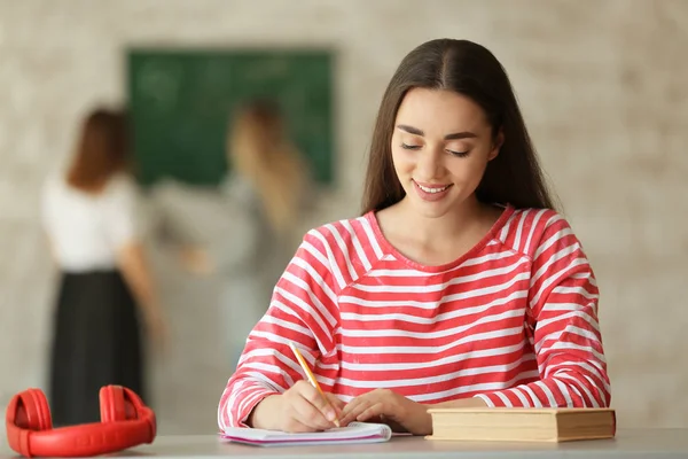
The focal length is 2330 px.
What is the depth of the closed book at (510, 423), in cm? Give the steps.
Edge pixels: (432, 425), (615, 425)
Physical size ≈ 21.0 cm
Apparent size = 615 - 432 = 183 px
Depth = focal length · physical size / apparent size = 2330 · 21.0 / 183 = 267.4 cm
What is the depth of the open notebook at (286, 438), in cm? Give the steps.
Edge pixels: (221, 437), (391, 432)
Physical size ≈ 19.9 cm
Apparent size = √((391 - 221)² + (437 - 432)²) = 170 px
Depth = focal length · physical size / apparent size = 2330 · 19.9 / 170 = 272.7 cm
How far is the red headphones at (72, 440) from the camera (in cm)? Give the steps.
Edge pixels: (5, 424), (156, 418)
Physical size ≈ 17.1 cm
Apparent size = √((156 - 5)² + (424 - 418)²) = 151 px
Depth = focal length · physical size / apparent size = 2330 · 17.1 / 151 = 263.9 cm
